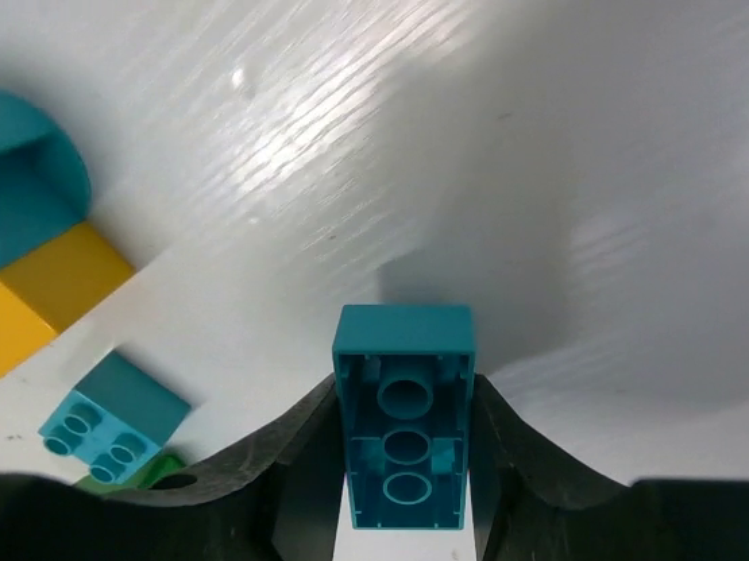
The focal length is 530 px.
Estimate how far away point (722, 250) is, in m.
0.123
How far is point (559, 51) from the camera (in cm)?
10.5
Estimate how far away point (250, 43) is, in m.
0.113
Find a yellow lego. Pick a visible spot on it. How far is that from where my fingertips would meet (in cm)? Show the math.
Where the fingertips would meet: pixel (408, 388), depth ≈ 14.9 cm
Yellow lego: pixel (56, 283), depth ≈ 12.9 cm
Forward = object depth − fingertip depth = 12.9 − 14.9 = -2.0 cm
Right of the fingertips ≈ -8.6 cm
Down from the fingertips ≈ -2.8 cm
Distance = √(forward² + right² + down²) = √((-2.0)² + (-8.6)² + (-2.8)²) = 9.3 cm
